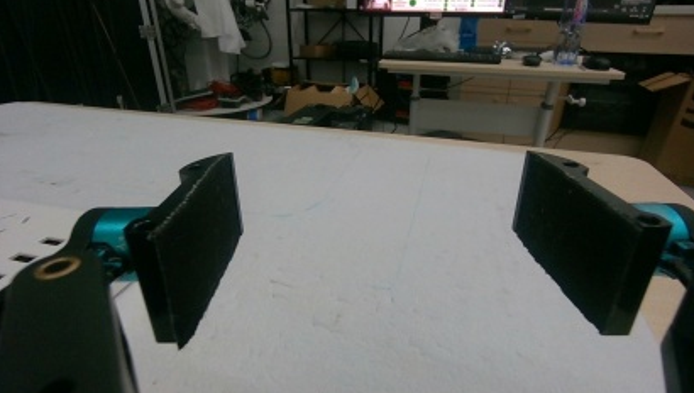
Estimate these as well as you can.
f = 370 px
**Looking at this photo, what's the depth of the spot at pixel (139,27), in m?**
The spot at pixel (139,27) lies at roughly 2.10 metres from the camera.

**If I'm looking through this camera, how far away is the spot at pixel (593,117), in m?**
The spot at pixel (593,117) sits 2.20 metres from the camera.

**Say how much deeper the spot at pixel (385,65) sits than the spot at pixel (386,343). (Unit: m)**
The extra depth of the spot at pixel (385,65) over the spot at pixel (386,343) is 1.18 metres.

**Find the distance between the spot at pixel (603,16) and the camera. (Unit: m)**
Measured from the camera, the spot at pixel (603,16) is 1.37 metres away.

**What is the distance between the camera and the spot at pixel (488,36), in m?**
The camera sees the spot at pixel (488,36) at a depth of 2.22 metres.

**Check whether the distance from the camera to the spot at pixel (95,199) exceeds 0.6 metres. Yes or no?**
No.

